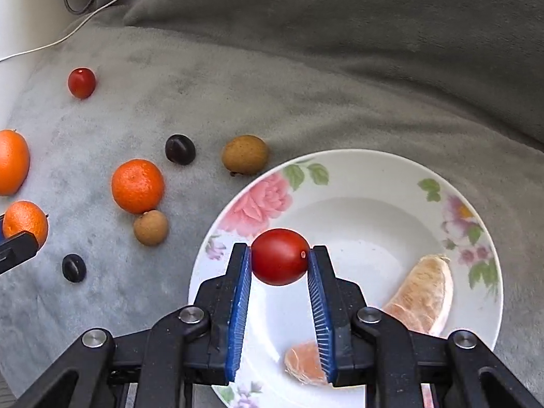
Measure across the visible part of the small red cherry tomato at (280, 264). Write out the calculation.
True span ≈ 2.3 cm
Endpoints: (280, 228), (280, 286)
Apparent span = 286 - 228 = 58 px
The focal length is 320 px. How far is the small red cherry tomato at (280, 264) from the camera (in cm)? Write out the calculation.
Distance = focal length × true span / apparent span = 320 × 2.3 / 58 = 12.7 cm
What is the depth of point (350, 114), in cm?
21.4
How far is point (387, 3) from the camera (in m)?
0.171
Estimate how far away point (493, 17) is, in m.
0.130
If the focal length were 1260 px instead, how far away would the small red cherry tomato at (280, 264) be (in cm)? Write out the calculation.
Distance = focal length × true span / apparent span = 1260 × 2.3 / 58 = 50.0 cm
